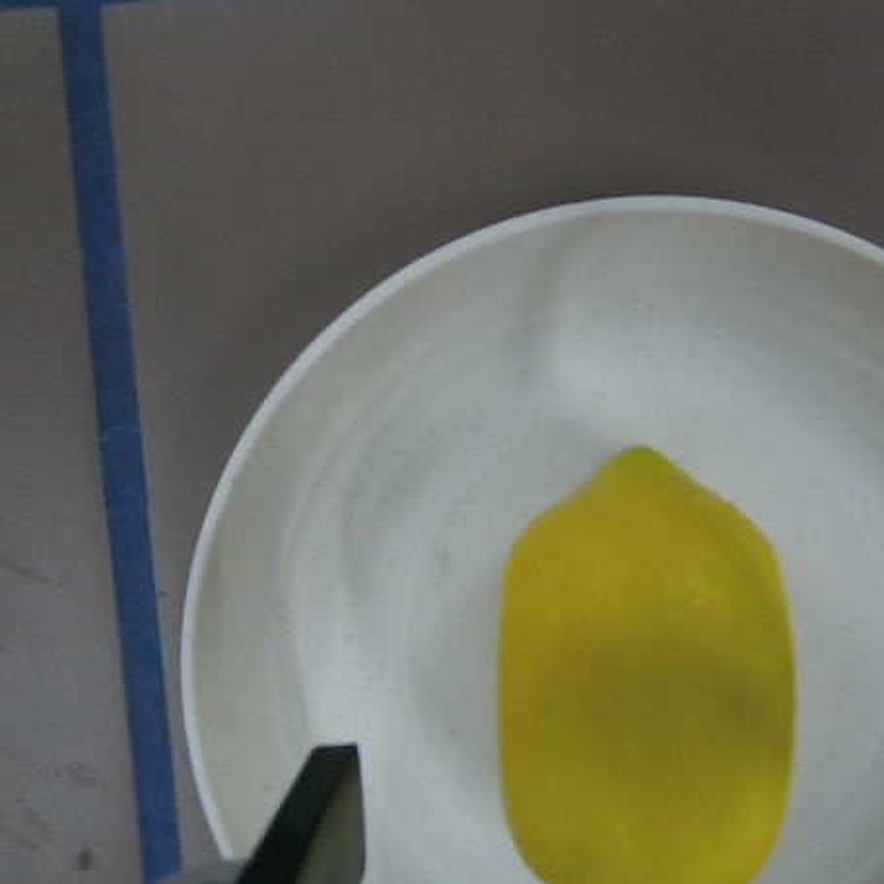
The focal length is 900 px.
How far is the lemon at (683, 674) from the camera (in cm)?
16.0
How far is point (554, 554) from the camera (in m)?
0.16
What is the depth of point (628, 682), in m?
0.15
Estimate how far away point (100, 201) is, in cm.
20.9
